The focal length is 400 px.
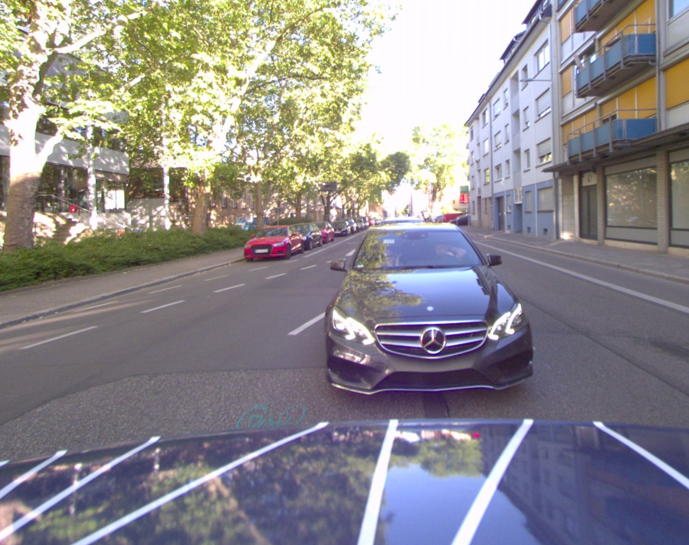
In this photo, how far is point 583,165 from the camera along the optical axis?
15.6 metres

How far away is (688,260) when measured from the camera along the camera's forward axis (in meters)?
10.8

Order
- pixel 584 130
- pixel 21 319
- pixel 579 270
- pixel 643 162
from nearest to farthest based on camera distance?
pixel 21 319 < pixel 579 270 < pixel 643 162 < pixel 584 130

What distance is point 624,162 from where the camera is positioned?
44.2 ft

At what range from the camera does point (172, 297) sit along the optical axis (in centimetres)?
1033

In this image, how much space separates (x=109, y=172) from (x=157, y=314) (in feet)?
93.1

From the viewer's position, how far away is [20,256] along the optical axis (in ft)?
35.7

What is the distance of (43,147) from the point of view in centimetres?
1146

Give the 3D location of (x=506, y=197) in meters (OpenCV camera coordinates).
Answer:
(13.26, -6.08, 30.21)

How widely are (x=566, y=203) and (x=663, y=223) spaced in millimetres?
7946

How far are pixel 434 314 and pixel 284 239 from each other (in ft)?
46.9

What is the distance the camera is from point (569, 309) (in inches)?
265

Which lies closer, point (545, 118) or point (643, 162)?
point (643, 162)

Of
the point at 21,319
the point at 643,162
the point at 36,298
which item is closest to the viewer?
the point at 21,319

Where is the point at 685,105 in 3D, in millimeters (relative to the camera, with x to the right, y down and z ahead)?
(10287, -4950, 10157)

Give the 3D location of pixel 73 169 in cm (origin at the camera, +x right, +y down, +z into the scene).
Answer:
(-1791, -713, 2880)

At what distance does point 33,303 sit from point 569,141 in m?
17.9

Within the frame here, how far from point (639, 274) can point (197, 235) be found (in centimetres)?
1749

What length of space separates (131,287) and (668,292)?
13.1 metres

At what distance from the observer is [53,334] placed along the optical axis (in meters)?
7.50

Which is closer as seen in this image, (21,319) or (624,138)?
(21,319)

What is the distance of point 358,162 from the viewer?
120ft

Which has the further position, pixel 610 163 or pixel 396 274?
pixel 610 163
